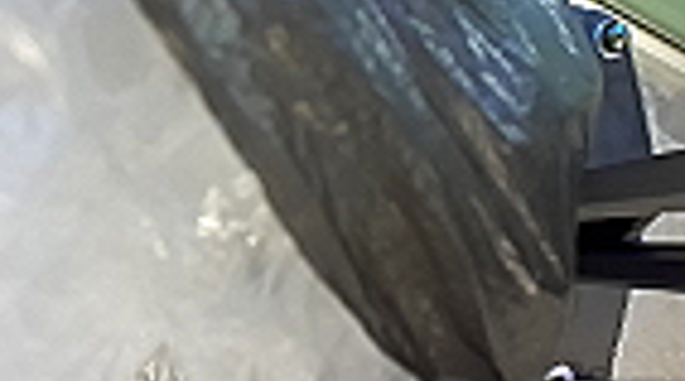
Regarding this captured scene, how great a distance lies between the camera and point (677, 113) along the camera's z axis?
107.1cm

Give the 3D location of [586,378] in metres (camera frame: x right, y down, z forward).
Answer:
(0.282, 0.218, 0.495)

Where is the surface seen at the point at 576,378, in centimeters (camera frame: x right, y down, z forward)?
(26.6, 21.4, 48.6)

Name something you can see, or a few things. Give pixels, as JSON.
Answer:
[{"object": "trash bag", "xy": [436, 171]}]

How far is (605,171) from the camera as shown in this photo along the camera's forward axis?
211 millimetres

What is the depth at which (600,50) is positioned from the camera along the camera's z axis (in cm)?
54.8

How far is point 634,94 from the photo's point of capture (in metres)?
0.591

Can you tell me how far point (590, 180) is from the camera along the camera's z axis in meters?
0.215

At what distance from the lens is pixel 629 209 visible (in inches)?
8.08

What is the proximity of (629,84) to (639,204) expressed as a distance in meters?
0.483

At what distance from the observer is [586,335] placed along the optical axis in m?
0.542

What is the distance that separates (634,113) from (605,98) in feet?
0.221

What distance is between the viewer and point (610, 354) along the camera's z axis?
21.23 inches
